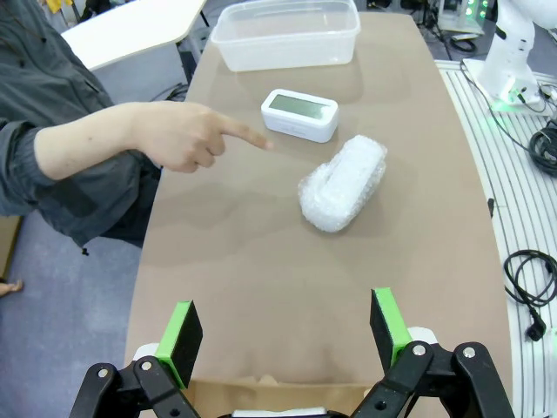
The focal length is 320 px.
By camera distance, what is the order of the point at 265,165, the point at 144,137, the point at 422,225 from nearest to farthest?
the point at 144,137 → the point at 422,225 → the point at 265,165

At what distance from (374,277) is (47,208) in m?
0.651

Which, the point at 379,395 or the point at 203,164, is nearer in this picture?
the point at 379,395

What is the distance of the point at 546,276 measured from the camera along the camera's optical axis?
502 millimetres

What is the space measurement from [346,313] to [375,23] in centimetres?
75.7

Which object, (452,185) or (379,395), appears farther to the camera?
(452,185)

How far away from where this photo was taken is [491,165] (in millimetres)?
647

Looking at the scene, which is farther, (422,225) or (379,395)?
(422,225)

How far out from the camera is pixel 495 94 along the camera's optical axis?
0.719 metres

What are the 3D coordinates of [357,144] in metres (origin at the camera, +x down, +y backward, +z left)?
(-0.104, -0.455, -0.114)

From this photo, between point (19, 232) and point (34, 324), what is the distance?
781 mm

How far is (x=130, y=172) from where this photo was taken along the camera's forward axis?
67.2 cm

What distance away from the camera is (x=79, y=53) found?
3.285ft

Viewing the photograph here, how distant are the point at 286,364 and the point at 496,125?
0.792 m

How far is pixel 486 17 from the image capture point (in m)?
2.185

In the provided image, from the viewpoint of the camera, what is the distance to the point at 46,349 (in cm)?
136.6

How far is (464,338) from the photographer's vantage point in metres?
0.377

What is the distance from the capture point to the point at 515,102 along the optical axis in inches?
27.25

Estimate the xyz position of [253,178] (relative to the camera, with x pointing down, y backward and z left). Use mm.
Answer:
(-61, -551, 47)

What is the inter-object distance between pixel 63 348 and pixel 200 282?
60.76 inches

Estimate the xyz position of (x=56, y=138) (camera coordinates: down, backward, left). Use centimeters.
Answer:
(-10.1, -33.7, 29.8)

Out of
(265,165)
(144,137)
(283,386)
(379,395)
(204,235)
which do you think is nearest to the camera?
(379,395)

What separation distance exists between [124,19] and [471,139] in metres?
1.396
